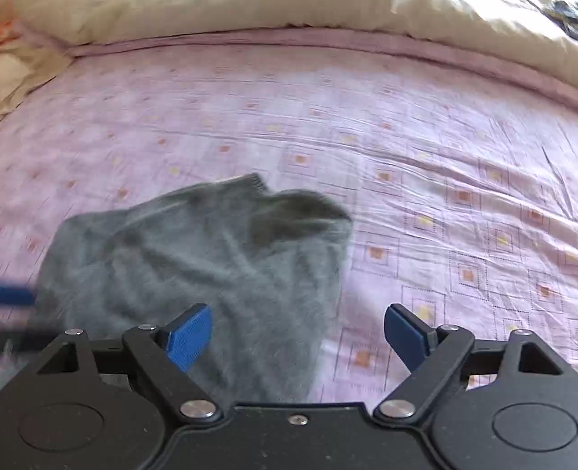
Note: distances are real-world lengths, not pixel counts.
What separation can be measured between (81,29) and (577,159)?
0.92 m

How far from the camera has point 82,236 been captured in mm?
232

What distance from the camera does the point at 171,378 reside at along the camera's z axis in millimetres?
67

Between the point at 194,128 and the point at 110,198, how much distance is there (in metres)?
0.13

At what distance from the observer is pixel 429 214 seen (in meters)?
0.28

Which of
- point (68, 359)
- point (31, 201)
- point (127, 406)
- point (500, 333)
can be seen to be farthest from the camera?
point (31, 201)

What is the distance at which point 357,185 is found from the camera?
11.91 inches

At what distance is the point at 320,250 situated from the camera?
221mm

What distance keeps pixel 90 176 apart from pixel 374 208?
0.984 feet

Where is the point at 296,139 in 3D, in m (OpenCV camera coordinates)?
(0.007, -0.099, 0.344)

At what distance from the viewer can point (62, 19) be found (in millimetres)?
506

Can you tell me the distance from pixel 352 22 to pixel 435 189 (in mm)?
351

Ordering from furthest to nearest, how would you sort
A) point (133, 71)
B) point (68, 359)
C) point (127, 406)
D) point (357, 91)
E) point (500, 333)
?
1. point (133, 71)
2. point (357, 91)
3. point (500, 333)
4. point (68, 359)
5. point (127, 406)

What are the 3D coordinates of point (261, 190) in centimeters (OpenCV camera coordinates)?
(-2.1, -3.4, 26.0)

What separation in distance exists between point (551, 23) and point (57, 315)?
96.7 centimetres

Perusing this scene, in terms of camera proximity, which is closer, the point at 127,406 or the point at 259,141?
the point at 127,406

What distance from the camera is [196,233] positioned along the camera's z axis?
0.23m

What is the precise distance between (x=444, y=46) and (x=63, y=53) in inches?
30.63

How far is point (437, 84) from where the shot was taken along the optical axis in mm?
422

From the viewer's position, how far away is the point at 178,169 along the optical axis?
325mm

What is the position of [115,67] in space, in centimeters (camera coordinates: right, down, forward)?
(-32.0, -30.4, 50.5)

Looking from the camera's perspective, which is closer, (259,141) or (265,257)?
(265,257)

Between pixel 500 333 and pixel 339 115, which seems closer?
pixel 500 333
